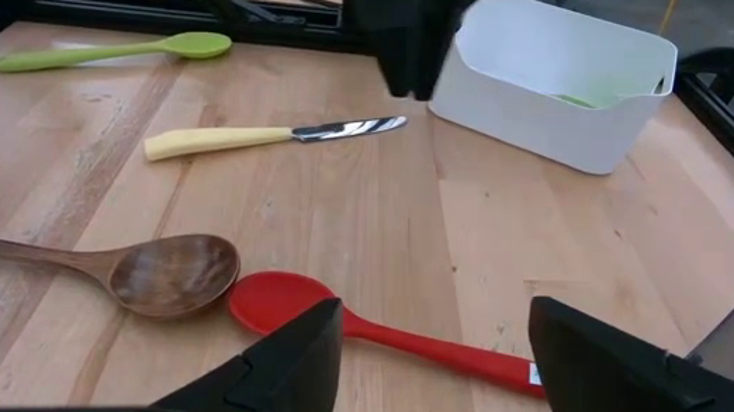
the pale-handled knife seen at (180, 142) L/R of the fingertips:
left
fingertips to the green spoon seen at (196, 45):
44 cm
the white bin seen at (536, 52) or the red spoon seen at (270, 295) closer to end-of-arm tool:
the red spoon
forward distance from fingertips along the gripper's axis to the brown wooden spoon seen at (165, 276):
13 cm
